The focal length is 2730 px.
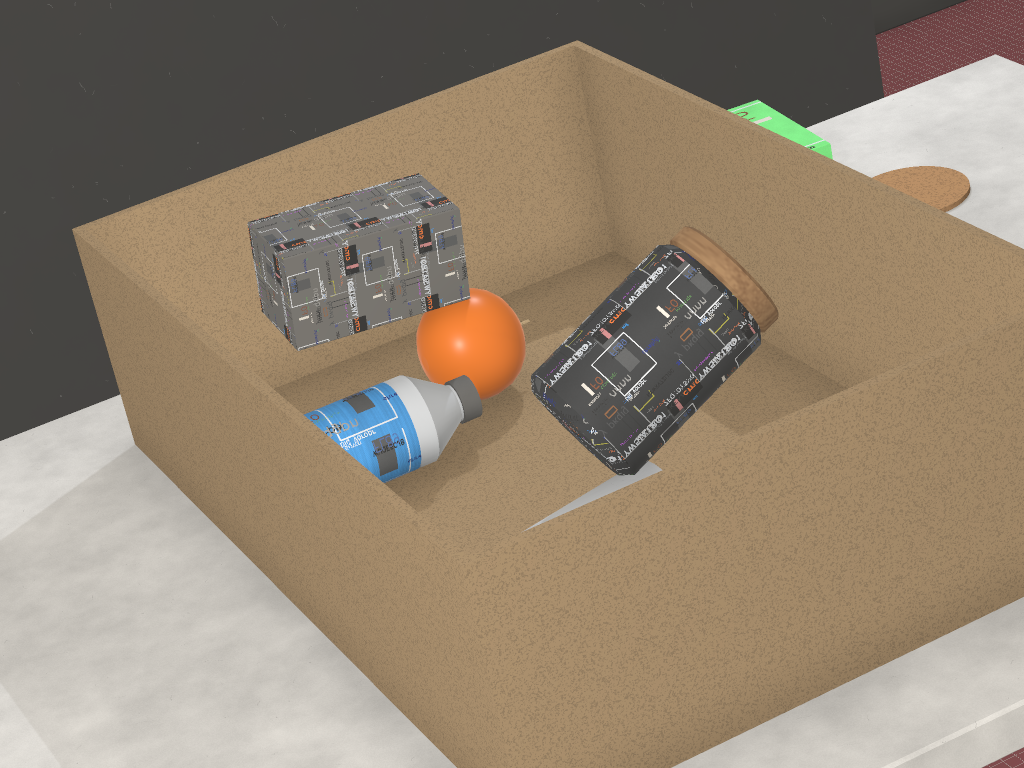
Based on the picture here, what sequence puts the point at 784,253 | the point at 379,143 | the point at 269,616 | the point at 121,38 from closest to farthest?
the point at 269,616, the point at 784,253, the point at 379,143, the point at 121,38

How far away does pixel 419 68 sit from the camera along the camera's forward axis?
7.431ft

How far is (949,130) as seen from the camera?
2146mm

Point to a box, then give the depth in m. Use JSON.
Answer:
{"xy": [359, 261], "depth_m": 1.803}

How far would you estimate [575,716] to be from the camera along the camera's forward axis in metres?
1.428

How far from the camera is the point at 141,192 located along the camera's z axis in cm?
219.1

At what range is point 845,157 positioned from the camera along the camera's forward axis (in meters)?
2.138

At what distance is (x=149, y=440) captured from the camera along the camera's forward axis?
1.889 m

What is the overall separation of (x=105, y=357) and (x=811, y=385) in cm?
67.3

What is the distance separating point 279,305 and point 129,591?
8.55 inches

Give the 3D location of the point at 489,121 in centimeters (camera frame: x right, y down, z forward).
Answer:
(-1.6, -19.0, 197.4)

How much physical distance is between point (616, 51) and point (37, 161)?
1.692ft

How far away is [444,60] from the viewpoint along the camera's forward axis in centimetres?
227.3

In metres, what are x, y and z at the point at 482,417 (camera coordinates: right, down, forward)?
(-0.020, 0.023, 1.863)

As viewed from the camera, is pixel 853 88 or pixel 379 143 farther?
pixel 853 88

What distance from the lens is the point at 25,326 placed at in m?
2.186

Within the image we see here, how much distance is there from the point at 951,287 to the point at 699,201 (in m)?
0.305

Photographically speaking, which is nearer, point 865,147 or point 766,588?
point 766,588
